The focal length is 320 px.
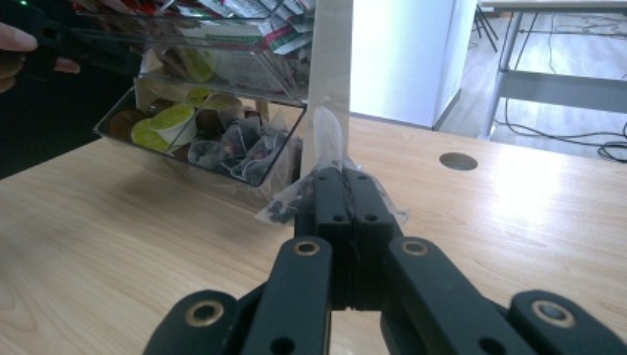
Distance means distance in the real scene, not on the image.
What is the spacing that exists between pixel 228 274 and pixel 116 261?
4.56 inches

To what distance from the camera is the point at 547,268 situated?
286mm

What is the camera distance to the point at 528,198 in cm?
37.2

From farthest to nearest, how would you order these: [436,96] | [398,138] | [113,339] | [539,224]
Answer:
[436,96]
[398,138]
[539,224]
[113,339]

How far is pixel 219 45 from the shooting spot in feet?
0.92

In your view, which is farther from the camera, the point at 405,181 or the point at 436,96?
the point at 436,96

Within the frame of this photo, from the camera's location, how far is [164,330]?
52 mm

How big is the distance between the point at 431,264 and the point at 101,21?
407 mm

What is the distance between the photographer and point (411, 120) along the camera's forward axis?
1848 millimetres

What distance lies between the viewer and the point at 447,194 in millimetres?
384

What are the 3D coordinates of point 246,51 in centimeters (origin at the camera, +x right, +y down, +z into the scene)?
(-5.6, -10.6, 27.0)

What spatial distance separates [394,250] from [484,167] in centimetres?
42.0

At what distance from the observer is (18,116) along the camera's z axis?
3.080 feet

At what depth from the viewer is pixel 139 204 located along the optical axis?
38.7 cm

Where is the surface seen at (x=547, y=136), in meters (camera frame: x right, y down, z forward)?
(1.324, -0.227, 1.797)

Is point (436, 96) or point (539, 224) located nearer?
point (539, 224)

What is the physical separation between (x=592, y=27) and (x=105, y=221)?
170.18 inches

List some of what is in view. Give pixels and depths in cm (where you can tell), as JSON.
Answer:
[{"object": "wooden table", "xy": [111, 244], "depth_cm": 33.0}, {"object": "organizer", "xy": [224, 96]}]
